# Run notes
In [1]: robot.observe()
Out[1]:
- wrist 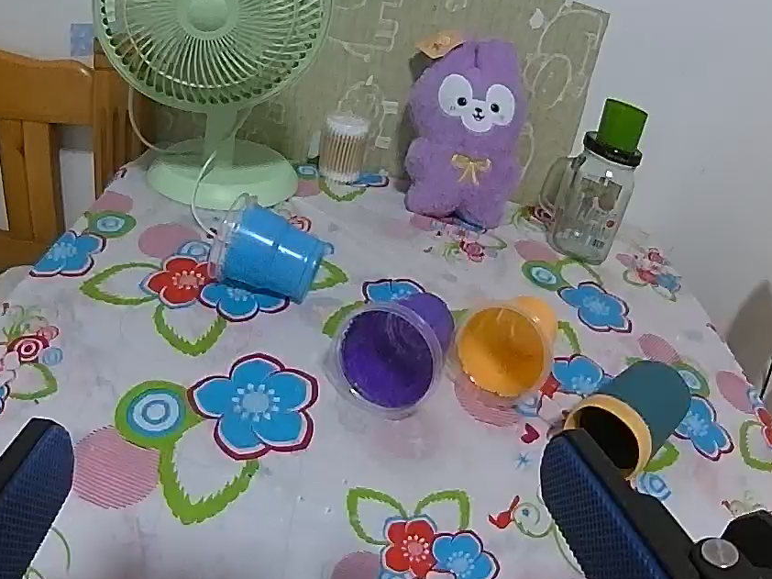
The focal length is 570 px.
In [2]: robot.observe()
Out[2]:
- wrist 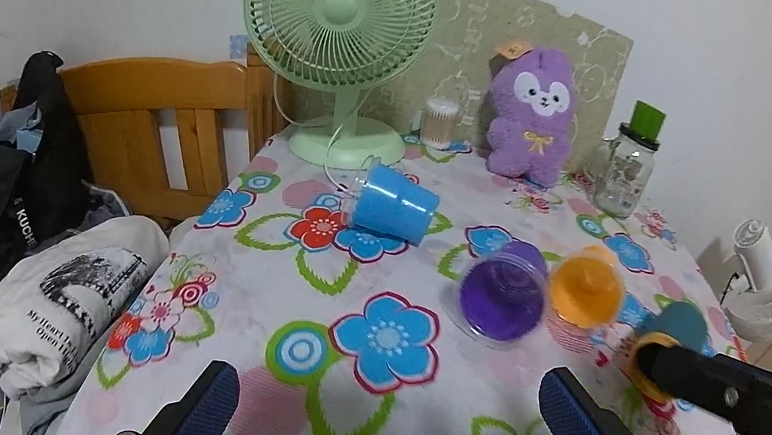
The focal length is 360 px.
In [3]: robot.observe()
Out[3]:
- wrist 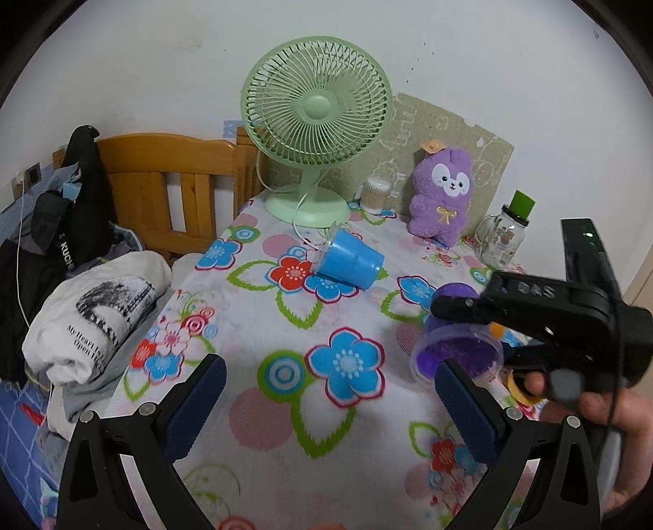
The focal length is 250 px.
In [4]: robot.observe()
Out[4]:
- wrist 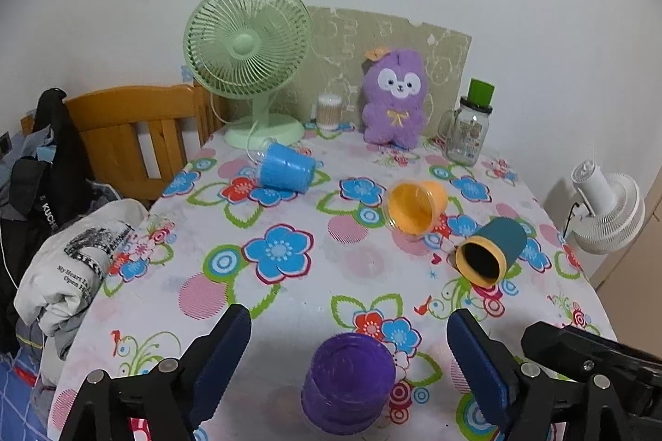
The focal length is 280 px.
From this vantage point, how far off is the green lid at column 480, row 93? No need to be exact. 47 cm
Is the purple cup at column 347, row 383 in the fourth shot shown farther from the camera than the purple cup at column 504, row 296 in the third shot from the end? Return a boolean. False
